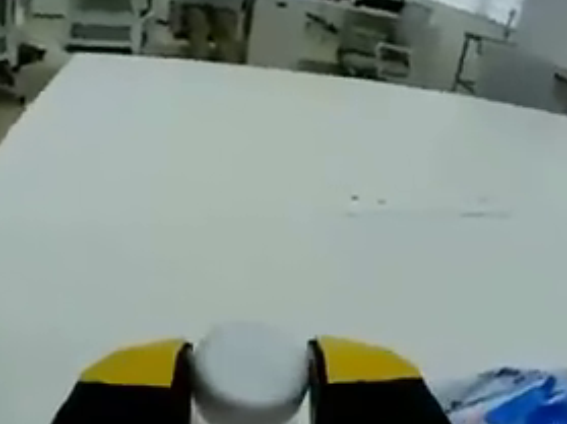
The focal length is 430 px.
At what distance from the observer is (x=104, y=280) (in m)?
0.361

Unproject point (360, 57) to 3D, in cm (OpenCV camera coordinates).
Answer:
(61.0, -117.2, 314.9)

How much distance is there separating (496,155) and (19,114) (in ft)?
8.374

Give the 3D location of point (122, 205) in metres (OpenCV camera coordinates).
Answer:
(-0.177, -0.004, 0.457)

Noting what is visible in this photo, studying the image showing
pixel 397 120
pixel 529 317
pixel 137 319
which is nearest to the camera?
pixel 137 319

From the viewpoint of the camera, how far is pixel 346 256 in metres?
0.456

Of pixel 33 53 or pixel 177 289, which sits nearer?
pixel 177 289

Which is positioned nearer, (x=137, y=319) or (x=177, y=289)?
(x=137, y=319)

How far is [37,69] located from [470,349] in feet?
11.554

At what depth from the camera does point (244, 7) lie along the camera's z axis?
2919mm

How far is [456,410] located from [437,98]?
37.14 inches

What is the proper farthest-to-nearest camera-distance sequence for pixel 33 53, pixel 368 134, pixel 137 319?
1. pixel 33 53
2. pixel 368 134
3. pixel 137 319

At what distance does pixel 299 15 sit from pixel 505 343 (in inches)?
123.26

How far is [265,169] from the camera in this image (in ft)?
1.924

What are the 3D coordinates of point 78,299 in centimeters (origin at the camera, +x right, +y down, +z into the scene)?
(-17.2, 7.9, 33.6)

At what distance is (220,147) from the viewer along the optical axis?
61.8 cm

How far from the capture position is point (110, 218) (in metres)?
0.436

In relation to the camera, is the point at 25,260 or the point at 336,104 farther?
the point at 336,104

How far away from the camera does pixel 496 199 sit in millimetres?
631

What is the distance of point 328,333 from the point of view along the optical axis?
1.189 ft

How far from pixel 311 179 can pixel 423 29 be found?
2.848m

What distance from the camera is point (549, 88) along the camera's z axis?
5.420 ft
